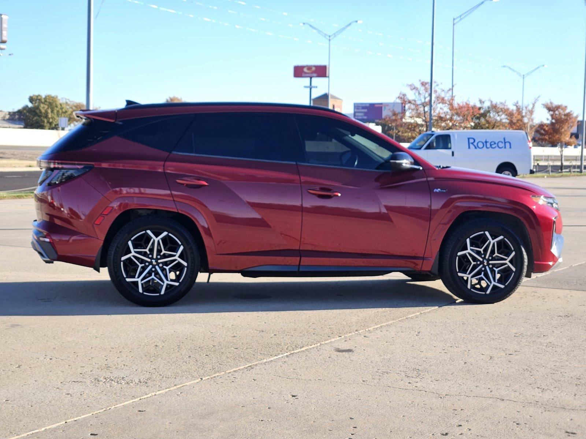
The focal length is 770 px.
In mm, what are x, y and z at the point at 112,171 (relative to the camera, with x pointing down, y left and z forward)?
(-418, 1557, 6602)

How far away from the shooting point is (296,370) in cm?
483

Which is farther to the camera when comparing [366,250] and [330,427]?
[366,250]

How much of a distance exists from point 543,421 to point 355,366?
132 centimetres

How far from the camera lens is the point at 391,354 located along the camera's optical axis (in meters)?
5.23

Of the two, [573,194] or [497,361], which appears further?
[573,194]

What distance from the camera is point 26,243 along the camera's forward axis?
1098 centimetres

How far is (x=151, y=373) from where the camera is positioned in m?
4.73

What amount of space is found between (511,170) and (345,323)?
26784 millimetres

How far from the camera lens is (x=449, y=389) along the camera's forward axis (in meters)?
4.50

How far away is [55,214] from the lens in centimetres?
662

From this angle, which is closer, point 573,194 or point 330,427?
point 330,427

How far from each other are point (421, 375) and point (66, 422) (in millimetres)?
2133

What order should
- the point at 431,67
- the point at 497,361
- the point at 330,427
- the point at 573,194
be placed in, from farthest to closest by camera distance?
the point at 431,67, the point at 573,194, the point at 497,361, the point at 330,427

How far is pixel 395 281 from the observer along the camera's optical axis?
848cm

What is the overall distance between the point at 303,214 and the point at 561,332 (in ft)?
7.63

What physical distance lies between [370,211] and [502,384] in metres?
2.51

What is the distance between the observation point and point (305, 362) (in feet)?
16.4

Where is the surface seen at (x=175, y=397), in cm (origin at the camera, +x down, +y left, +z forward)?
(100, 66, 428)

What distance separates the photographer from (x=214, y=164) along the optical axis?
669cm

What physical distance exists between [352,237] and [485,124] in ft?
211

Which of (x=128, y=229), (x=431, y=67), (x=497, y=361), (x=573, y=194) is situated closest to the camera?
(x=497, y=361)

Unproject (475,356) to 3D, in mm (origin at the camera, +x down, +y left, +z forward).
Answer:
(933, -1242, 5223)
